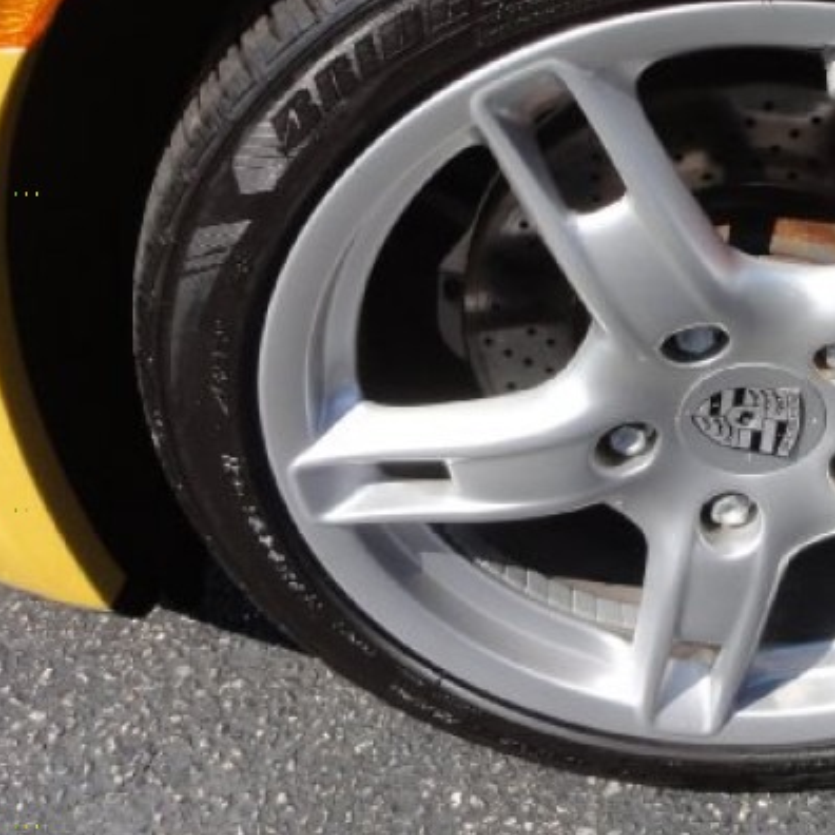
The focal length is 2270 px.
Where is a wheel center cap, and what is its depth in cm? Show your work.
Position in the image: (753, 418)
Opposite edges: (682, 420), (823, 416)
Size in pixels = sqrt((823 - 682)^2 + (420 - 416)^2) = 141 px
True size ≈ 7.6 cm
Depth = focal length * true size / size in pixels = 2270 * 7.6 / 141 = 122.4 cm
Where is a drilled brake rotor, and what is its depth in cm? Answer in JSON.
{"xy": [734, 178], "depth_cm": 127.0}
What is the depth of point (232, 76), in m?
1.129
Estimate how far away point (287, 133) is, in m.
1.125
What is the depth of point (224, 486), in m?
1.237
